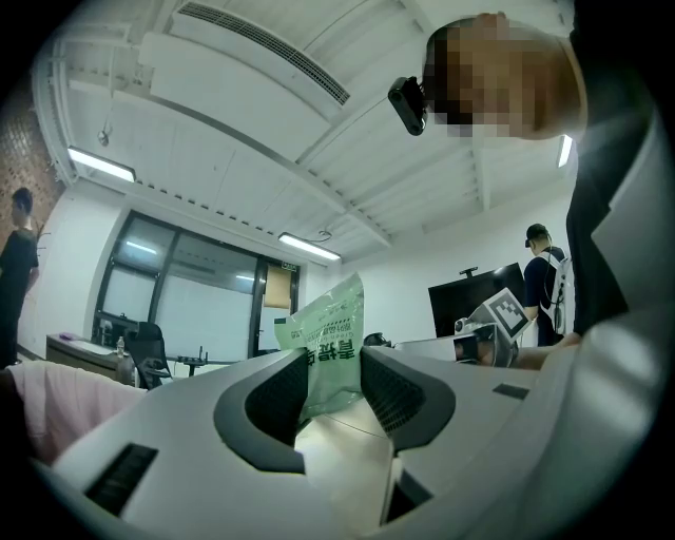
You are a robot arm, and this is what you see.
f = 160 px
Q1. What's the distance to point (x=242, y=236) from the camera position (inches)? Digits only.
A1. 101.9

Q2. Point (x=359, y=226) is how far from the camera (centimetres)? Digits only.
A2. 266.1

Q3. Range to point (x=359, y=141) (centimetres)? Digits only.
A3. 143.2

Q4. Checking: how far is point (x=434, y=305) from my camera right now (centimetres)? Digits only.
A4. 230.6

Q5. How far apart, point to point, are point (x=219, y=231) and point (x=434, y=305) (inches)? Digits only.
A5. 149.2

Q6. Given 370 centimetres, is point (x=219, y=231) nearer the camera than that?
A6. Yes.

